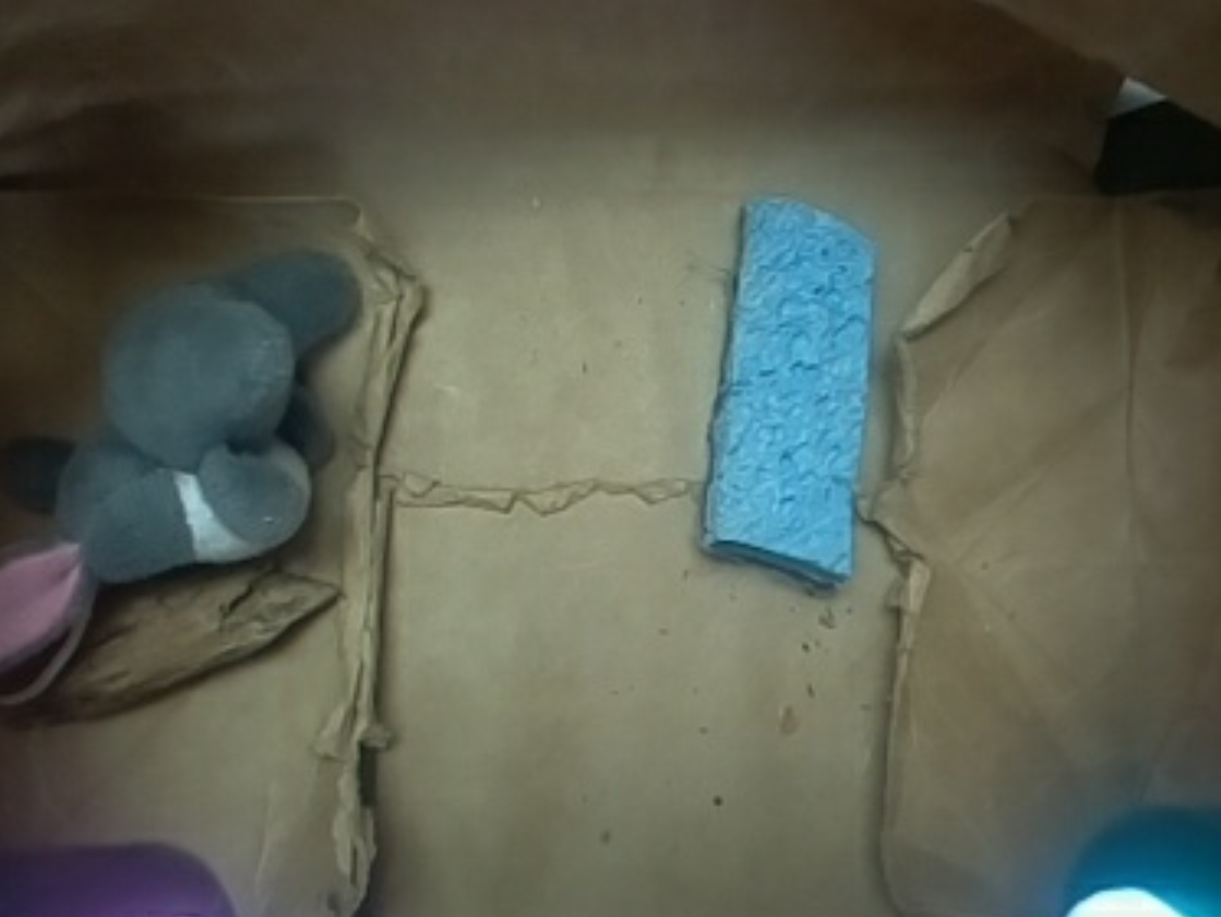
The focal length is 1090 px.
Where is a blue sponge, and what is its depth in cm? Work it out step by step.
Position in the image: (797, 388)
Endpoints: (773, 570), (811, 208)
Apparent size = sqrt((811 - 773)^2 + (570 - 208)^2) = 364 px
Actual size: about 6.4 cm
Distance = focal length * actual size / apparent size = 1090 * 6.4 / 364 = 19.2 cm
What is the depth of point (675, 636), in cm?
20.5
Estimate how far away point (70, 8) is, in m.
0.17
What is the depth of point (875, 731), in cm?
20.6
